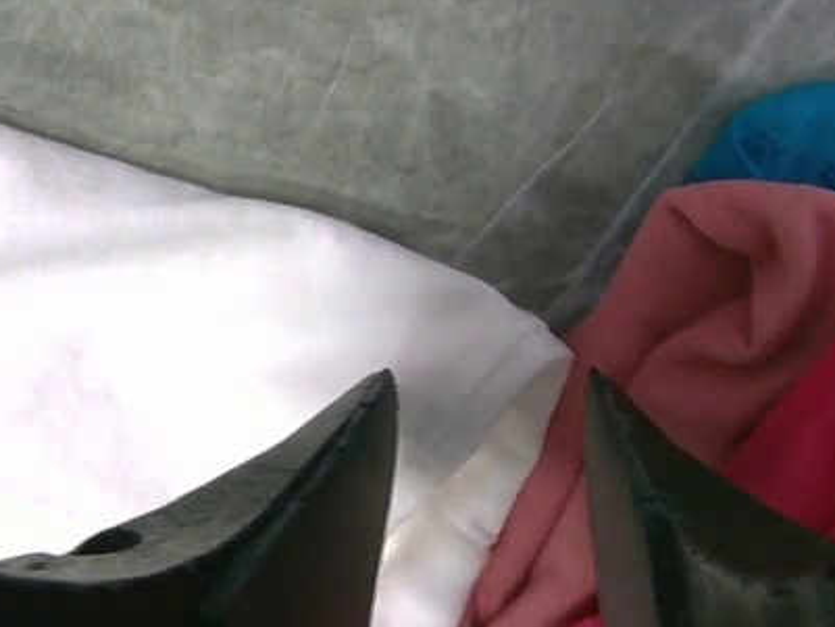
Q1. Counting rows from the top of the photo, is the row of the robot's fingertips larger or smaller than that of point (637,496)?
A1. smaller

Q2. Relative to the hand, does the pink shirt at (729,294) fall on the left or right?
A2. right

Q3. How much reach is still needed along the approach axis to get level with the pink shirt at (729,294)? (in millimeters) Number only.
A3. 12

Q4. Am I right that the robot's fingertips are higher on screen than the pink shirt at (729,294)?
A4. no

